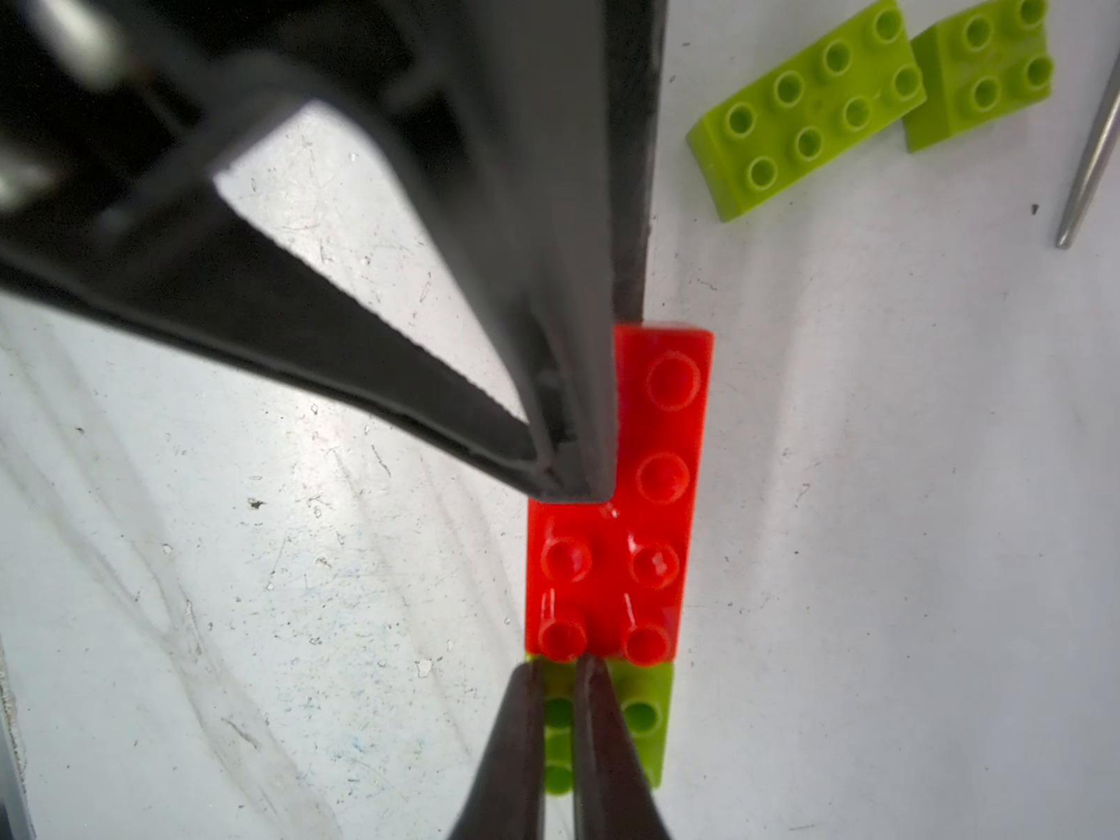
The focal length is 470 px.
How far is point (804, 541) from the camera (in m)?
0.198
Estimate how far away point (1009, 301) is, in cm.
17.8
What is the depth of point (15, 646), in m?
0.201
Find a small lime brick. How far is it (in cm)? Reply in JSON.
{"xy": [848, 85], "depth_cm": 14.5}
